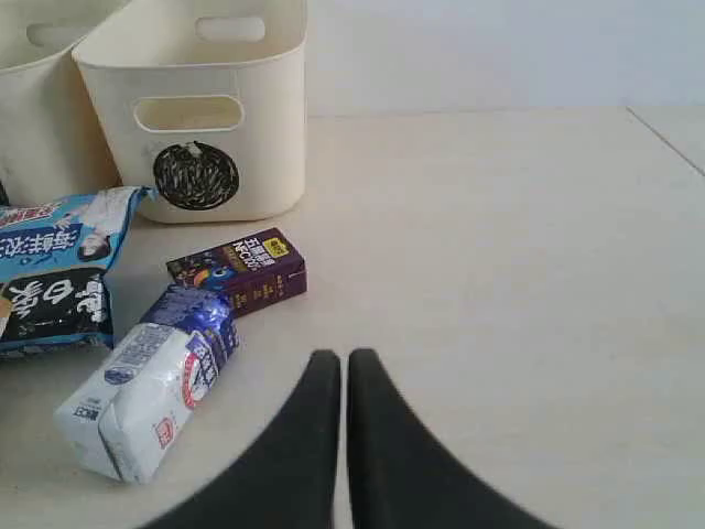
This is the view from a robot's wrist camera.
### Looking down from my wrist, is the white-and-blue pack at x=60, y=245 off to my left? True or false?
true

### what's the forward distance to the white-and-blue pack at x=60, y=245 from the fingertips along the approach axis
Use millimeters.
250 millimeters

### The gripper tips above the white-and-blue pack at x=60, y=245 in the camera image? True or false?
false

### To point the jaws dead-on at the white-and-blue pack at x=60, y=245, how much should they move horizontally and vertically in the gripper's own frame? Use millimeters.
left 195 millimeters; down 61 millimeters

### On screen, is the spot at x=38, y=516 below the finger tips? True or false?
true

